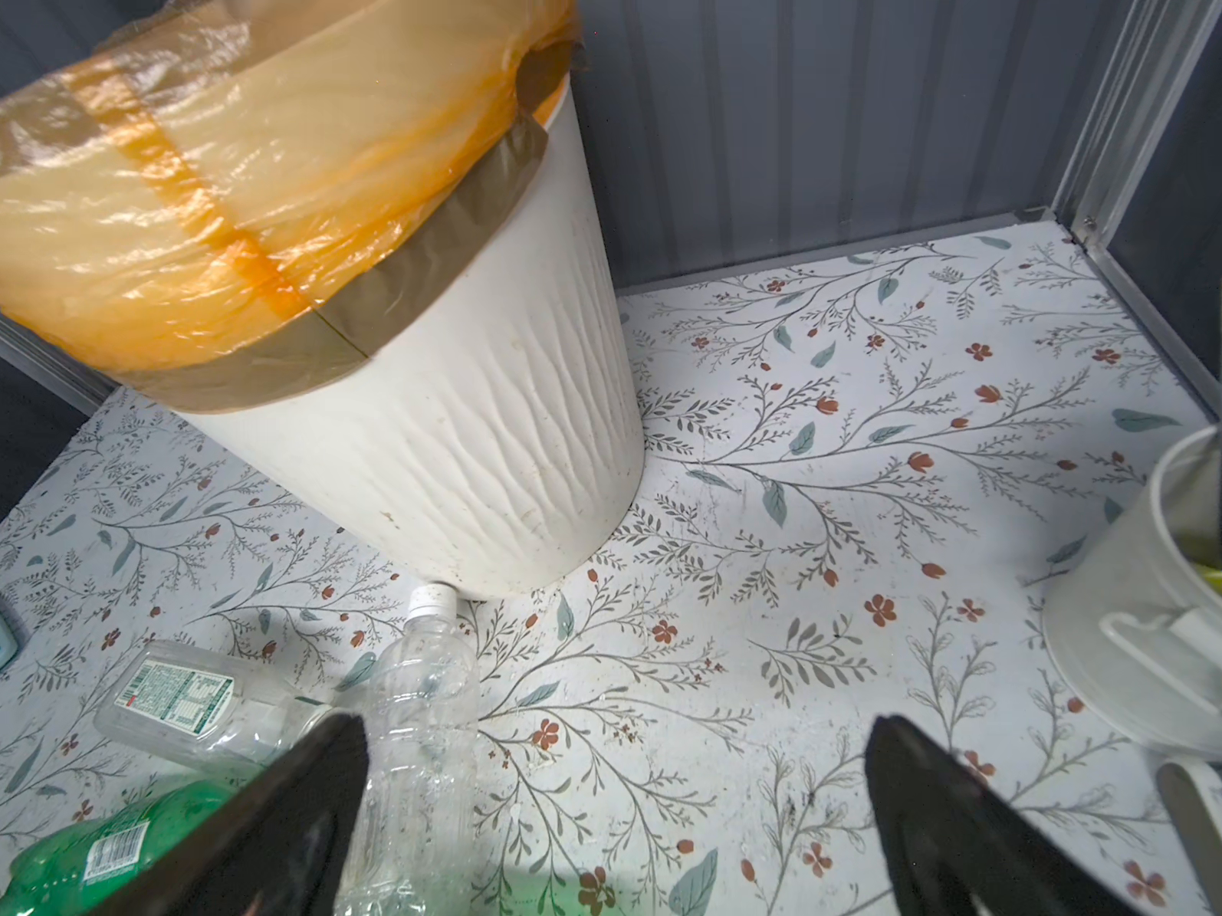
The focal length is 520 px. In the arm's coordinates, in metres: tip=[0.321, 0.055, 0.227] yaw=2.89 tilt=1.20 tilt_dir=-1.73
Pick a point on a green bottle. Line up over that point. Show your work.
Green bottle: at (89, 857)
Going straight down, the gripper lands at: (717, 857)
Offset right in the image ~ -0.321 m
Offset up in the image ~ 0.004 m
Image right, in the arm's axes = (cos(yaw), sin(yaw)) = (cos(2.89), sin(2.89)) = (-0.969, 0.249)
Image up, in the arm's axes = (-sin(yaw), cos(yaw)) = (-0.249, -0.969)
Move = offset right * image right + offset up * image up = -0.321 * (-0.969, 0.249) + 0.004 * (-0.249, -0.969) = (0.310, -0.084) m
Target = tip + move = (0.321, 0.055) + (0.310, -0.084) = (0.631, -0.029) m
Length of the move = sqrt(0.310**2 + (-0.084)**2) = 0.321 m
Lined up to begin with (within 0.02 m)? 0.321 >= 0.02, so no
